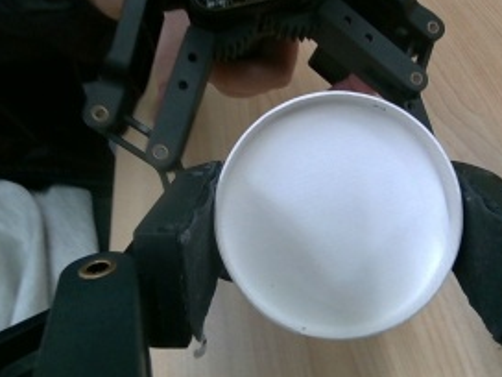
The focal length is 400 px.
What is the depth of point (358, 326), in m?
0.083
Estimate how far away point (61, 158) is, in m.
0.357
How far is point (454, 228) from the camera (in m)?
0.085
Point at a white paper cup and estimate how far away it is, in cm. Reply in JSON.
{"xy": [336, 226], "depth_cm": 8.7}
